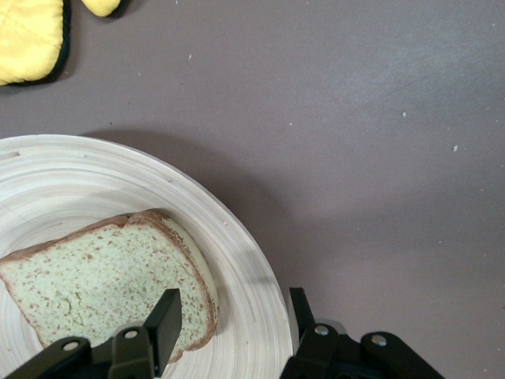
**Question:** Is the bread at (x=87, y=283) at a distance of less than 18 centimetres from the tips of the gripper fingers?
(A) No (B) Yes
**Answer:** B

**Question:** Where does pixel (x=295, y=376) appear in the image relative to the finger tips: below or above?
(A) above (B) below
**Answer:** B

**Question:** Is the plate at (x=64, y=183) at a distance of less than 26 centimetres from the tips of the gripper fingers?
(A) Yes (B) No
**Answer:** A

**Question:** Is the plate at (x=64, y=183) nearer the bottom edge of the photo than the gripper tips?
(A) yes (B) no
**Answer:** B

